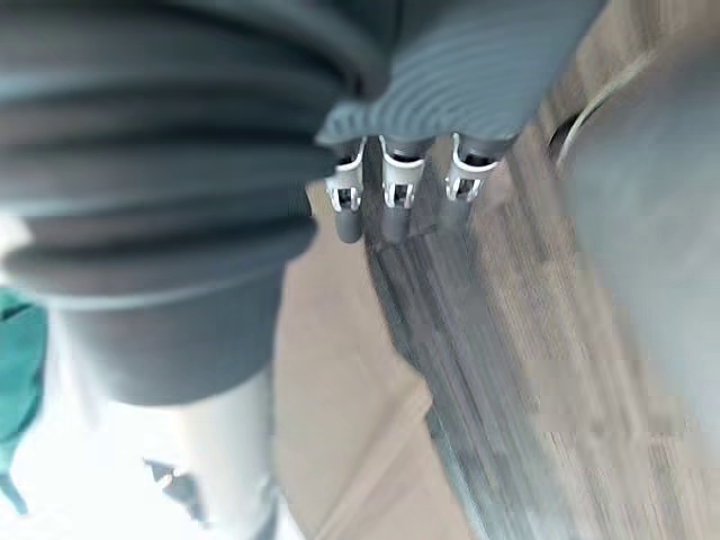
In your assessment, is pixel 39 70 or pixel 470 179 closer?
pixel 39 70

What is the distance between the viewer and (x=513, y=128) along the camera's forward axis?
0.301 feet

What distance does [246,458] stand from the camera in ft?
0.284

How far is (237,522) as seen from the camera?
0.303ft

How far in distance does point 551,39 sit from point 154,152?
7.3 cm

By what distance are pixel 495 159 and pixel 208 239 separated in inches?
3.79

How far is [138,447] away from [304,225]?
0.203ft

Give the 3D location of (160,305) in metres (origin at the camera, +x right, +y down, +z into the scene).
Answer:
(-0.033, 0.004, 0.059)

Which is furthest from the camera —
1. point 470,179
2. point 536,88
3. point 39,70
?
point 470,179

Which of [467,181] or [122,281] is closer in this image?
[122,281]

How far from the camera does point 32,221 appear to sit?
51 mm

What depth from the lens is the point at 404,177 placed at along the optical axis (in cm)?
14.0

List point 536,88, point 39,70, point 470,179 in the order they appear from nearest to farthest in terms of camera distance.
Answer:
point 39,70, point 536,88, point 470,179

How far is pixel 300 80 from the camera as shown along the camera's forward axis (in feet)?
0.174

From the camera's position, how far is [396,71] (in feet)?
0.219

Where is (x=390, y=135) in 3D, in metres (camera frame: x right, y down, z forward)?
(0.012, -0.043, 0.098)

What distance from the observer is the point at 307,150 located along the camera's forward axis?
0.203 feet

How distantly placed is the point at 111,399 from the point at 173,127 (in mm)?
56

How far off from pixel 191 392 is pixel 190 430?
12 mm

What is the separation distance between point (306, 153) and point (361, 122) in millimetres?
30

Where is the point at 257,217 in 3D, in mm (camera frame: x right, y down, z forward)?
(-17, -12, 61)

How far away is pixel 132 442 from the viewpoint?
0.075m
